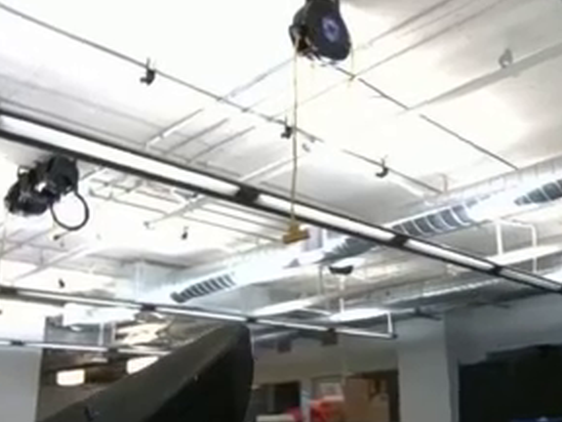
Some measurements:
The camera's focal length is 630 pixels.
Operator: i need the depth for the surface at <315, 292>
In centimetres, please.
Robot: 582.1 cm
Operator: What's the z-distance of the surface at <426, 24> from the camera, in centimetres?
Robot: 301.7 cm
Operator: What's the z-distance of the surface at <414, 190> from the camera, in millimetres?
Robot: 4729 mm
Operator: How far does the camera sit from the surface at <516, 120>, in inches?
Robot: 146.9 in
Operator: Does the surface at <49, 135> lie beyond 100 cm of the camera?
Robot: yes
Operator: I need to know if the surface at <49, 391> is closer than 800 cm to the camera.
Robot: yes
